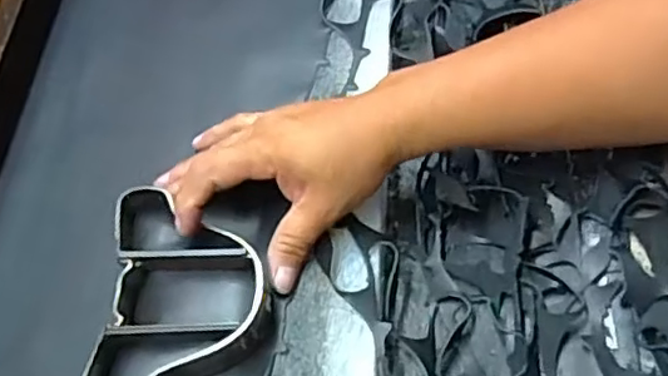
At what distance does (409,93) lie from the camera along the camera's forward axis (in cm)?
41.2

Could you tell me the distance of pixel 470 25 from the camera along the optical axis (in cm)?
55.4

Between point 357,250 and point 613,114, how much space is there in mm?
166

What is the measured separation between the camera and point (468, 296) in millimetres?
446

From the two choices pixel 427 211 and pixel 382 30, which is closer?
pixel 427 211

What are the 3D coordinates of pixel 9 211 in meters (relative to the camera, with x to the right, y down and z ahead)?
(-0.221, 0.016, 0.494)

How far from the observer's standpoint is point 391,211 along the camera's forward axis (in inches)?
19.21

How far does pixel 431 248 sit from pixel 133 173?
20.9 centimetres

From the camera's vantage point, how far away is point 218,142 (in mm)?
467

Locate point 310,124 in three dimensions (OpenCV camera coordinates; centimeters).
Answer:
(-1.4, -3.7, 41.4)

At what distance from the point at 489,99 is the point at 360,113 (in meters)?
0.074

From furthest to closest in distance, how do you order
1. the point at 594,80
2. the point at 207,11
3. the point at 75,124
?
the point at 207,11 > the point at 75,124 > the point at 594,80

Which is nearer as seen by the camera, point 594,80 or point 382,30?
point 594,80

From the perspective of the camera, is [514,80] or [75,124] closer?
[514,80]

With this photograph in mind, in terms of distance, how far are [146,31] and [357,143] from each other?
24.3cm

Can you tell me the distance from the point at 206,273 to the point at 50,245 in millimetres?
122

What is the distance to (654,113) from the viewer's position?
391 millimetres

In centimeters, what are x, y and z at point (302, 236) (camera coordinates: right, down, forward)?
(-1.8, 2.8, 41.9)

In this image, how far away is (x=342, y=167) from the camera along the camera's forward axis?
408 mm

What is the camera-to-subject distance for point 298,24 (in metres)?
0.543

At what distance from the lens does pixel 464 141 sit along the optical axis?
0.416 m

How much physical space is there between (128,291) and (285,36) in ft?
0.749

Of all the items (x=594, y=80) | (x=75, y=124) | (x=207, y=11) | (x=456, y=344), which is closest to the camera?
(x=594, y=80)
